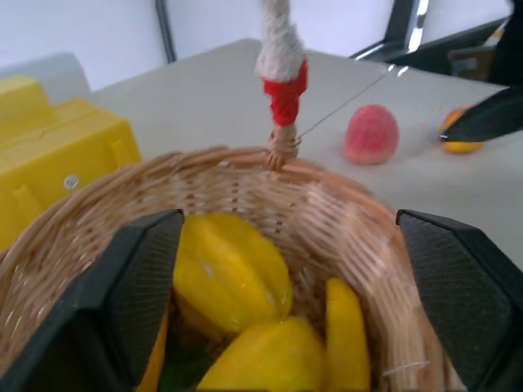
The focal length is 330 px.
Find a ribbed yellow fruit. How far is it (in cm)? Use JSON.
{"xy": [234, 273], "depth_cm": 18.6}
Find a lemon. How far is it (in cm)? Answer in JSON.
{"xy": [261, 359], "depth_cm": 15.0}
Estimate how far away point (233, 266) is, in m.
0.19
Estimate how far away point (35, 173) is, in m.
0.27
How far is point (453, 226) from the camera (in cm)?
7.8
